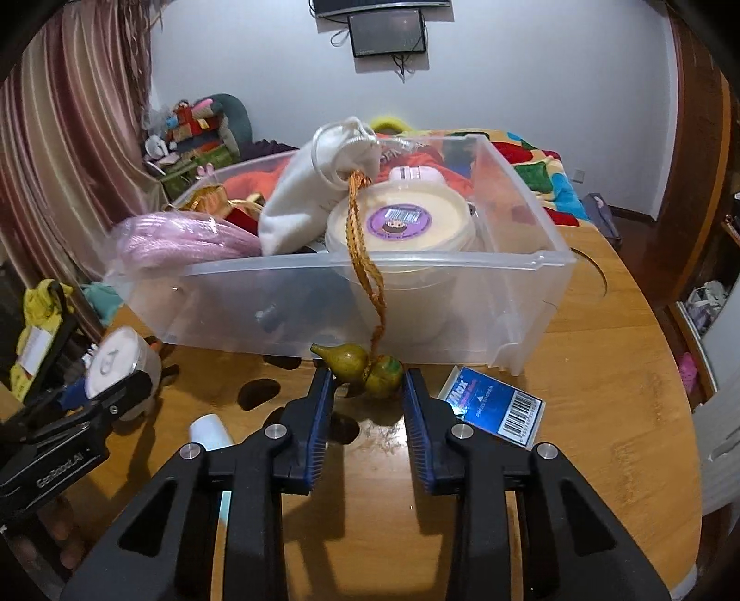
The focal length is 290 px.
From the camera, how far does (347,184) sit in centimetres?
13.4

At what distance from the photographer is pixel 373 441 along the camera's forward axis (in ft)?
0.408

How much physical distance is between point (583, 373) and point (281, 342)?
0.573ft

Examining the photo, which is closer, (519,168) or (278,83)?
(519,168)

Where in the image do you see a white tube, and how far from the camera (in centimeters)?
(210,432), 12.2 centimeters

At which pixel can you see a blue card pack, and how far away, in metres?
[495, 404], 0.118 metres

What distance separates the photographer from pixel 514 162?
60.4 cm

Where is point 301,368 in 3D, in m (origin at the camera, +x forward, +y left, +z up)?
(0.158, 0.036, -0.035)

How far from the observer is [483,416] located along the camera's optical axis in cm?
11.6

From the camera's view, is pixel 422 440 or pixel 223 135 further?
pixel 223 135

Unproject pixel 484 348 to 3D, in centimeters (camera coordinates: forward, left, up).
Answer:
(12.7, -5.7, -2.0)

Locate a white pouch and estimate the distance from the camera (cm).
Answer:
(314,194), 13.7 cm

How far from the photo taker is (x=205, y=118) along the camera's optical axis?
48.94 inches

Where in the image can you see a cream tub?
(407, 222)

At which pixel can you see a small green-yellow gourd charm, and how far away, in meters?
[360, 366], 0.115 meters

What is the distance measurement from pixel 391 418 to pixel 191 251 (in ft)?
0.403

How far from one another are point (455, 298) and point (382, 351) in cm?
5.5

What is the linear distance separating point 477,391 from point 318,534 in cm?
10.0

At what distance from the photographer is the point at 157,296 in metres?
0.132

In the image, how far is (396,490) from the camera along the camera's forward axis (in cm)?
10.6

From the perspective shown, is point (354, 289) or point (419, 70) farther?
point (419, 70)

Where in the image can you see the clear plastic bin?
[462, 300]

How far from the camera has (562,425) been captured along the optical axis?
0.111 metres
